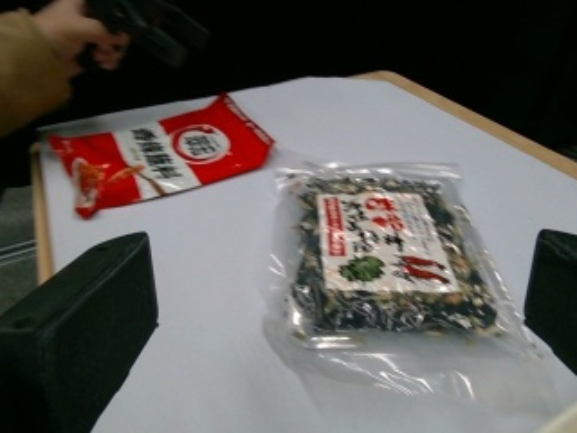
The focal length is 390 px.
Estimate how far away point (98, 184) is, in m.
0.38
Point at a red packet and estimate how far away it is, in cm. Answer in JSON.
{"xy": [130, 166], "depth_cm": 41.4}
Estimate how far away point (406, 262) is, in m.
0.30
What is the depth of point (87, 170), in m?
0.39
